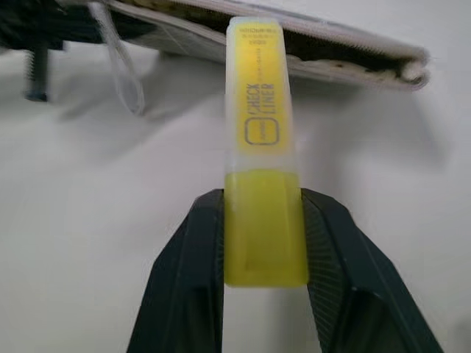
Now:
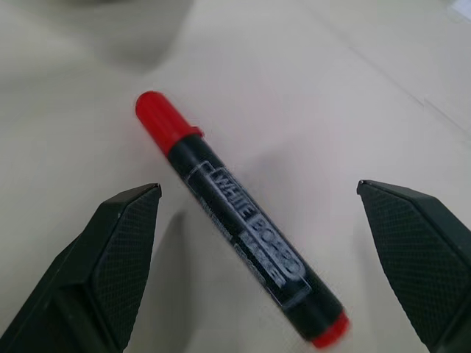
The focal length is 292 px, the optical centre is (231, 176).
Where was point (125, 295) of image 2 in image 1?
on the gripper
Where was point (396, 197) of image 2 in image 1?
on the gripper
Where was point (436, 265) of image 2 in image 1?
on the gripper
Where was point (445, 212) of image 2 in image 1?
on the gripper
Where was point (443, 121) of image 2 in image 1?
out of view
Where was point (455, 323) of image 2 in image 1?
on the gripper
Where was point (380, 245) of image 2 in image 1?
on the gripper
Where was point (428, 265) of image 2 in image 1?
on the gripper
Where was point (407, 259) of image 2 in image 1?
on the gripper
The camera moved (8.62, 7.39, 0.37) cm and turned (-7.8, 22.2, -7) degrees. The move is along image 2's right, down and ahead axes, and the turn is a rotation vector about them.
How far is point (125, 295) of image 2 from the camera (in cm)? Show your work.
Match in image 1: it moves with the camera, so can't triangulate
Depth ~ 7.0 cm
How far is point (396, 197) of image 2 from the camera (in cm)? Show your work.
Match in image 1: it moves with the camera, so can't triangulate
Depth ~ 7.9 cm
